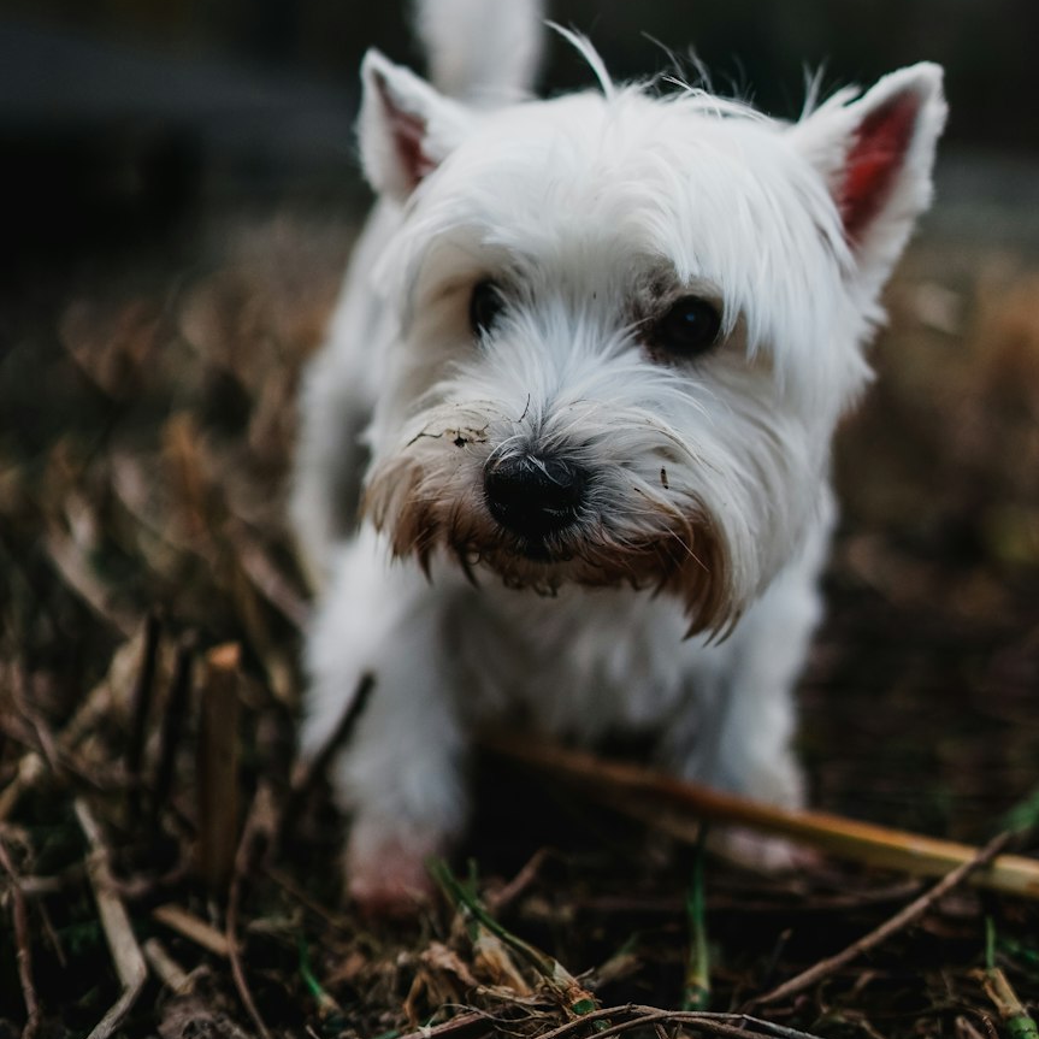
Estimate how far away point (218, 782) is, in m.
0.437
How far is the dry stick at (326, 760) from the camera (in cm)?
46.7
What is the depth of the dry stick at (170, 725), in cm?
45.7
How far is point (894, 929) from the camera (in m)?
0.417
